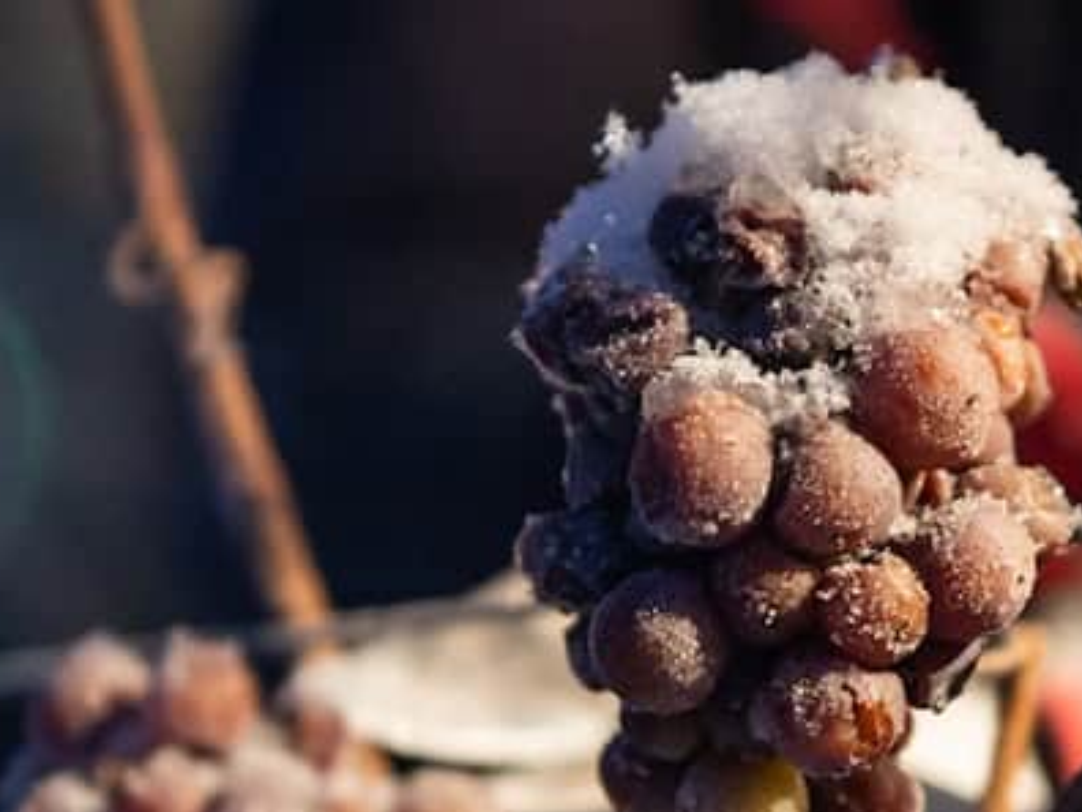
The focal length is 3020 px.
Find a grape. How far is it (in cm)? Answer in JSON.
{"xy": [930, 397], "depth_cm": 26.2}
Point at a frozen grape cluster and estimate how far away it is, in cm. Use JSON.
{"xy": [788, 452], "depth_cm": 26.4}
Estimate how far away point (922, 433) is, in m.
0.263
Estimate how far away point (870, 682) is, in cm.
26.3
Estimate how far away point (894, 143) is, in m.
0.276
